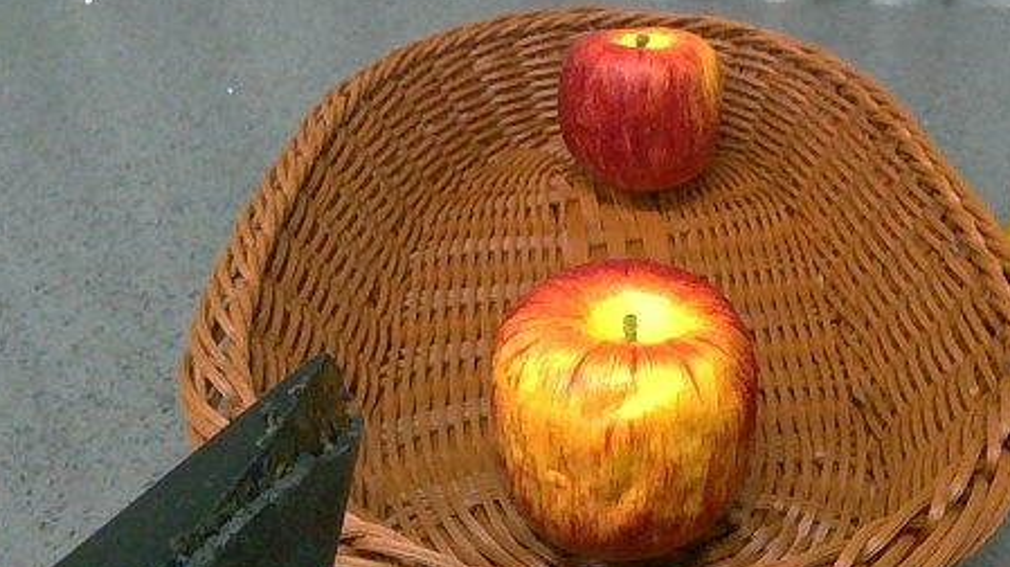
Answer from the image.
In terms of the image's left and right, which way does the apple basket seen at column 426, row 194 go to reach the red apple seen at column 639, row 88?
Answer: Right.
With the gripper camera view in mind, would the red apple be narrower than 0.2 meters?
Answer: Yes.
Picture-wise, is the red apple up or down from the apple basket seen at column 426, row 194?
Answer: Up.
